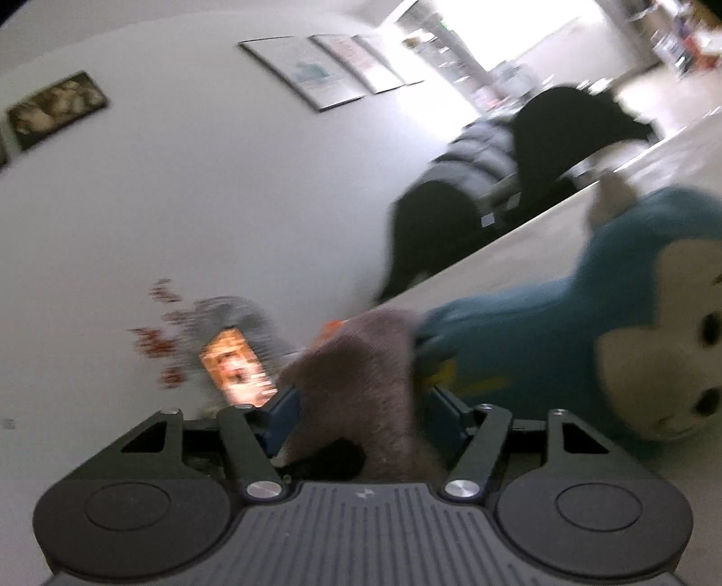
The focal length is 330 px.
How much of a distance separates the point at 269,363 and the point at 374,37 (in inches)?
136.73

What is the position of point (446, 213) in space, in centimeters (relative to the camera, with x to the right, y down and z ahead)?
(29.0, -35.3, 114.2)

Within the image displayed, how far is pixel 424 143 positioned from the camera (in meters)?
2.108

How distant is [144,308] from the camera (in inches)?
31.20

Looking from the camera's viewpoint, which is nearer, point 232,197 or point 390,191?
point 232,197

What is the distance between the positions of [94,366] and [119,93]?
107.8 centimetres

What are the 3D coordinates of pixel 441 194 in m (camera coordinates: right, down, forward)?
(0.272, -0.423, 1.133)

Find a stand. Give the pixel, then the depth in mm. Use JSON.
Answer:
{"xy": [237, 369], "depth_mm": 449}

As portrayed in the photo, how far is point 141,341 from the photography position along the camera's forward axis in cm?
75.5

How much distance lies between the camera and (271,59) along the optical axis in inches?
58.31

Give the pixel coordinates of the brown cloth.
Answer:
[361, 360]

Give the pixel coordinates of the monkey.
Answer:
(586,315)

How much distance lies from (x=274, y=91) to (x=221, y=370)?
61.20 inches

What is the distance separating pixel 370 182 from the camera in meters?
1.580

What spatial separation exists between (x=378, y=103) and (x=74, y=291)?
6.747 feet

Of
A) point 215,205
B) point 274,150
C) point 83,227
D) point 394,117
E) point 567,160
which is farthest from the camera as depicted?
point 394,117

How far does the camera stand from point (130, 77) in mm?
910

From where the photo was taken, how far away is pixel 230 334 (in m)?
0.457

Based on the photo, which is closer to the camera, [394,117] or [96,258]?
[96,258]

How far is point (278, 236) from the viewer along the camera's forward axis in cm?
115.7

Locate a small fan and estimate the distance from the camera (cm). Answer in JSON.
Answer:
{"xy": [243, 311], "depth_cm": 54.5}
